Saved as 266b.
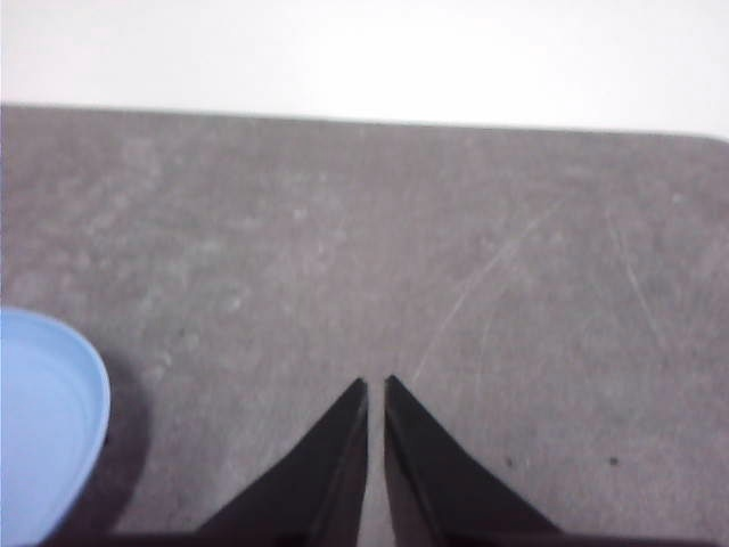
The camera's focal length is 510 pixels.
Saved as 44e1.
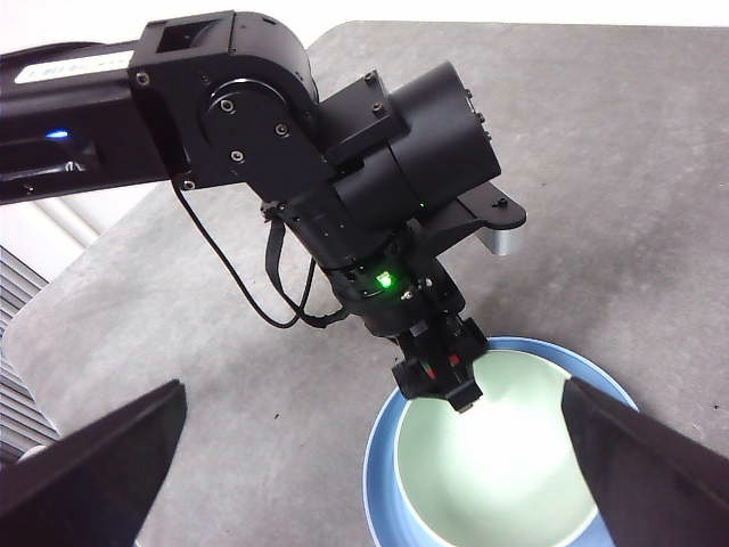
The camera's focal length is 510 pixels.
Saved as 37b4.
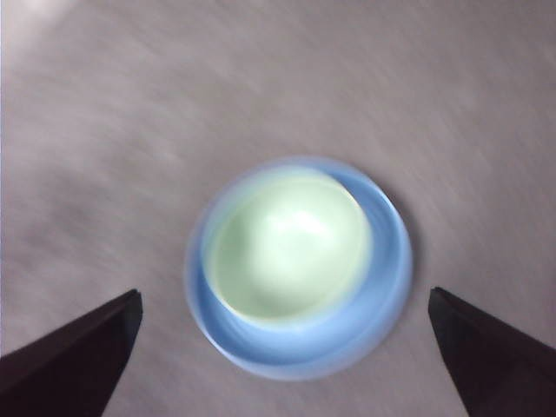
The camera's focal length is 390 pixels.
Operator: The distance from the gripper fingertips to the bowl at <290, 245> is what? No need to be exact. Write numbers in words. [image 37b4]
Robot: twenty-six centimetres
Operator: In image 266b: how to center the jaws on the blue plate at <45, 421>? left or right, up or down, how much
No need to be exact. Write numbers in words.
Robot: seventeen centimetres left, nine centimetres down
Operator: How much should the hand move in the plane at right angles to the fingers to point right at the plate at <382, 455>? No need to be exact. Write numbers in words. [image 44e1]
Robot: one centimetre right, twenty centimetres down
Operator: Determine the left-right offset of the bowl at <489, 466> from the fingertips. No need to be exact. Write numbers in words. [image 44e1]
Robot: eight centimetres right
